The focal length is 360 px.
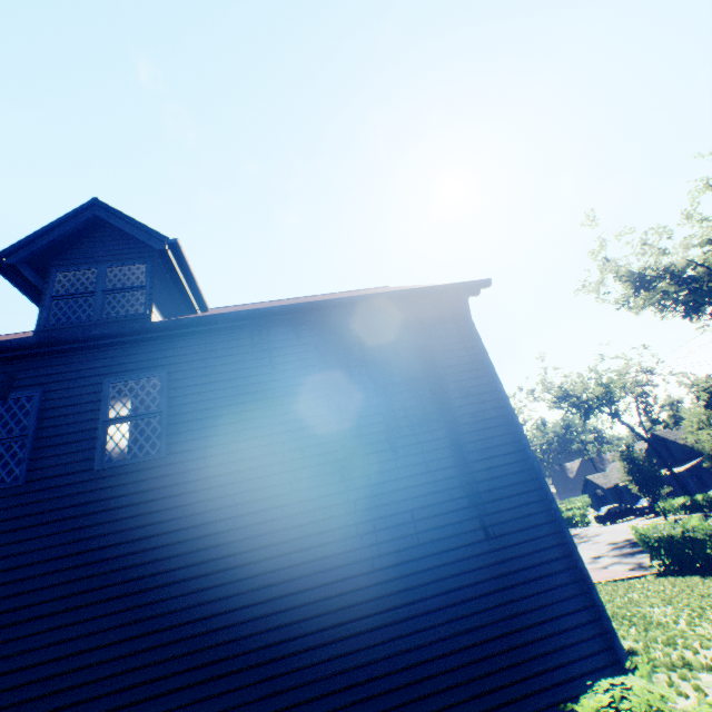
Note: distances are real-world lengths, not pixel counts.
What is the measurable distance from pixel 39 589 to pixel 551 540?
7404 millimetres

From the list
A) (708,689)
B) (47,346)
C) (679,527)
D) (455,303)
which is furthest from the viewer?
(679,527)

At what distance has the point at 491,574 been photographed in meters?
5.33

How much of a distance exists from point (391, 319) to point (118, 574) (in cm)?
608

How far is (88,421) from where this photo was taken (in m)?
5.92

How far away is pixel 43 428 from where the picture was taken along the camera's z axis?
5797 millimetres

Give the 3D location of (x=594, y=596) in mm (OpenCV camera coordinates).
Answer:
(3488, 3520, 5203)

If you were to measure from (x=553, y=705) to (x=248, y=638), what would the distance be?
410 cm

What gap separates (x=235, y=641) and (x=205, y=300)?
7.21m

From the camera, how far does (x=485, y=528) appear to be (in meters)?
5.64

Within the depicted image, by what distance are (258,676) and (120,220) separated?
8643 mm

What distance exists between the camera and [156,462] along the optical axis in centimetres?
570

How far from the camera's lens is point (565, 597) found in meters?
5.27

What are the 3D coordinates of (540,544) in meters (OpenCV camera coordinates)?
(2.89, 2.96, 5.59)

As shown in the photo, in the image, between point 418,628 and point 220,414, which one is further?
point 220,414

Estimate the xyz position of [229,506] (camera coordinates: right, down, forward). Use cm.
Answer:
(-194, 232, 548)

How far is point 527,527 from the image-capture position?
224 inches

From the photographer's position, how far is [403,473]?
595cm

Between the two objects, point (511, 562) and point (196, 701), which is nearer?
point (196, 701)

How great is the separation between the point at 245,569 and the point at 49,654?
2458mm

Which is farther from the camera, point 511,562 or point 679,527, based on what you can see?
point 679,527

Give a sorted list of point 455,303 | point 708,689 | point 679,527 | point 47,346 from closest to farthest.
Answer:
point 708,689 < point 47,346 < point 455,303 < point 679,527

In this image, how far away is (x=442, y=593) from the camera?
5.16m
